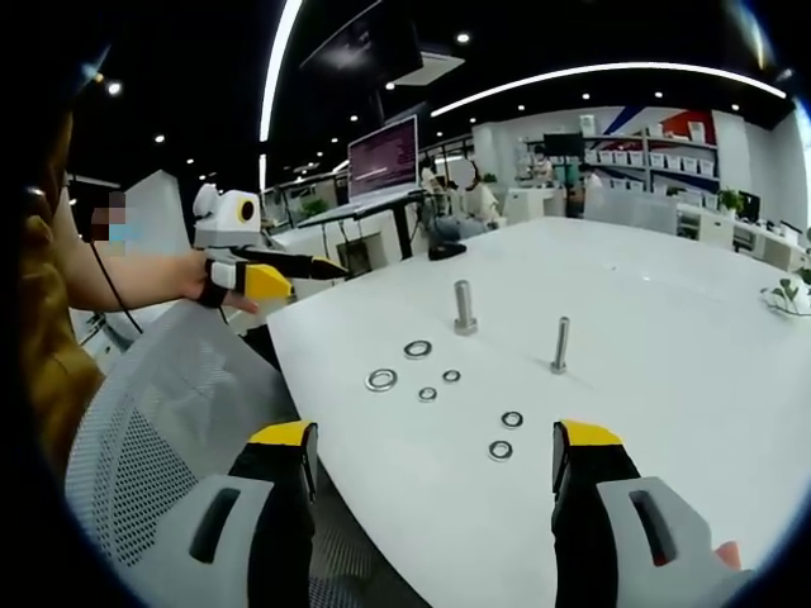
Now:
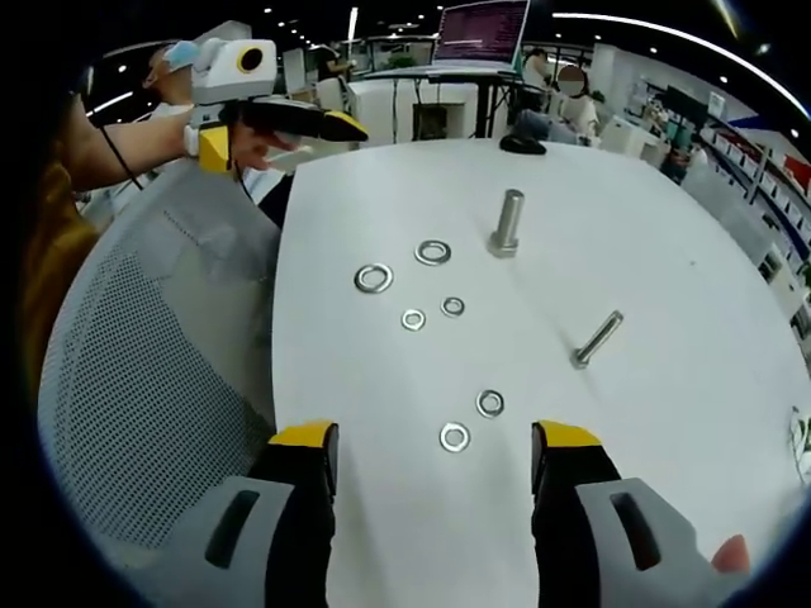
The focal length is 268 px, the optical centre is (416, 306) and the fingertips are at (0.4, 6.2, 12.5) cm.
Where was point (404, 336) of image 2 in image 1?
[425, 406]
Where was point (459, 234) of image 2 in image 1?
[430, 330]
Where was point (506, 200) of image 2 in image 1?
[456, 291]
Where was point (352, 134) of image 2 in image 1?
[335, 273]
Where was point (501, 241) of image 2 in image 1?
[464, 321]
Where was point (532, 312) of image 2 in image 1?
[508, 356]
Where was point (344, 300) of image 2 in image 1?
[365, 401]
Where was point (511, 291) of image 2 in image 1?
[487, 351]
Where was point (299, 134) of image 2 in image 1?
[291, 277]
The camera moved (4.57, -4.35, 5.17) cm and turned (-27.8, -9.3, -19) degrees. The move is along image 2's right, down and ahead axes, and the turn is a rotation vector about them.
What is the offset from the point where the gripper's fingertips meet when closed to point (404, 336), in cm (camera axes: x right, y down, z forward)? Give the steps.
Same point in image 1: (425, 406)
Lens distortion: too large to triangulate
Estimated depth ≈ 19.9 cm
Right of the camera = (x - centre x) * depth / focal length = (404 - 416) * 19.9 / 268 = -0.9 cm
Down from the camera = (y - centre y) * depth / focal length = (336 - 306) * 19.9 / 268 = 2.2 cm
From the fingertips = (right, down, depth) - fingertips = (-0.9, 2.2, 19.9) - (0.4, 6.2, 12.5) = (-1.3, -4.0, 7.4) cm
Between the fingers? no
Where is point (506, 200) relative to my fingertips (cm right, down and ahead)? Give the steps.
Same point in image 1: (456, 291)
Lens distortion: too large to triangulate
Estimated depth ≈ 21.3 cm
Right of the camera ≈ 7.8 cm
Down from the camera ≈ -9.3 cm
From the fingertips = (right, down, depth) - fingertips = (7.8, -9.3, 21.3) - (0.4, 6.2, 12.5) = (7.4, -15.5, 8.8) cm
Between the fingers? no
